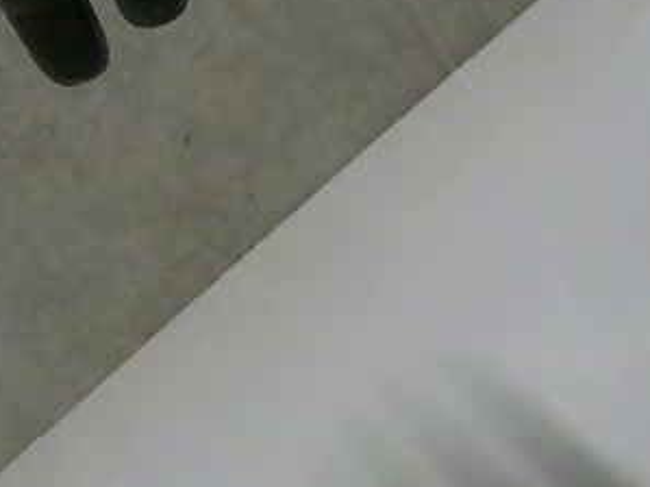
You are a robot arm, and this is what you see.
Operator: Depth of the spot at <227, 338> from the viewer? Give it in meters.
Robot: Roughly 0.602 m.
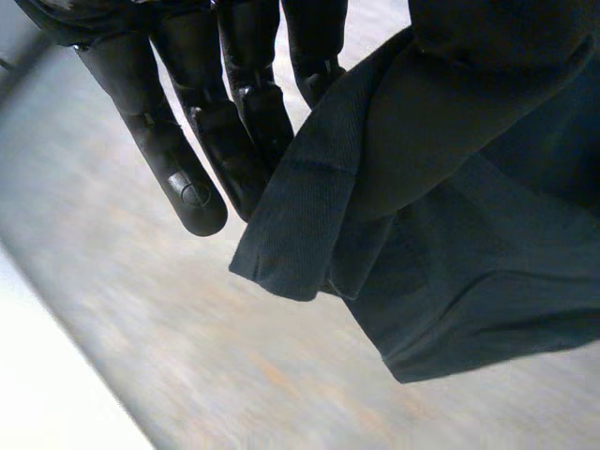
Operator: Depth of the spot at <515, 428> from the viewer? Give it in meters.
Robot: Roughly 0.474 m.
